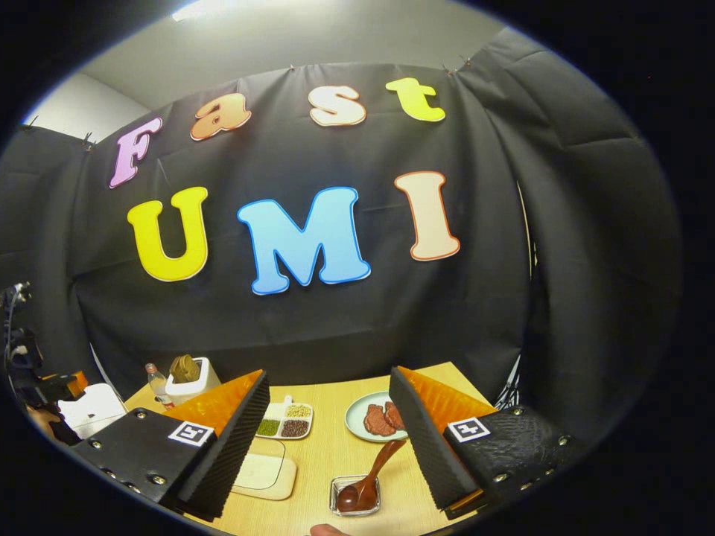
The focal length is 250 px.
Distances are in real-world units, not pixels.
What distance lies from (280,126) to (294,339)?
78.2 centimetres

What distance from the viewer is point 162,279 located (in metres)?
0.591

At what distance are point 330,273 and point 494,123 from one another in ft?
3.046

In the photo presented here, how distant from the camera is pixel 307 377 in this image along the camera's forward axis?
0.691 metres

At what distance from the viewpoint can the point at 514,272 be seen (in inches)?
28.38

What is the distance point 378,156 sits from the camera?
67.9cm

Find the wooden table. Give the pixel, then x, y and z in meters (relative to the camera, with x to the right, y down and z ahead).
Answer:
(325, 454), at (-0.051, 0.464, 0.369)

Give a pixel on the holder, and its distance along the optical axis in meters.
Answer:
(188, 390), 0.406 meters

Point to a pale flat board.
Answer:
(266, 473)

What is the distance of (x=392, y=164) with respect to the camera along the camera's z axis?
0.686m

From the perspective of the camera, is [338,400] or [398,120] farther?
[398,120]

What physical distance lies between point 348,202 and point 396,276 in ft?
0.939

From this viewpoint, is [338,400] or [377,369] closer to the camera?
[338,400]

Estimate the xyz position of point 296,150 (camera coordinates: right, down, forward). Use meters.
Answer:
(-0.179, -0.418, 0.644)

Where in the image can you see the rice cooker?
(90, 409)

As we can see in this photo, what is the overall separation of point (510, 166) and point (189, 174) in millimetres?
1125

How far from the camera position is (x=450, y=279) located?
72.7 centimetres

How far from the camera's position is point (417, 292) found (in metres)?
0.711

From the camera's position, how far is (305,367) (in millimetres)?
688

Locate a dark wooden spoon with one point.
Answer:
(371, 476)

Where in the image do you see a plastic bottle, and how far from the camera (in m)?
(154,380), 0.399 m

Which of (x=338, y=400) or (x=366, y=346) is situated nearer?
(x=338, y=400)

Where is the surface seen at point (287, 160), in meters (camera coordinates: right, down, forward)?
(-0.205, -0.376, 0.643)
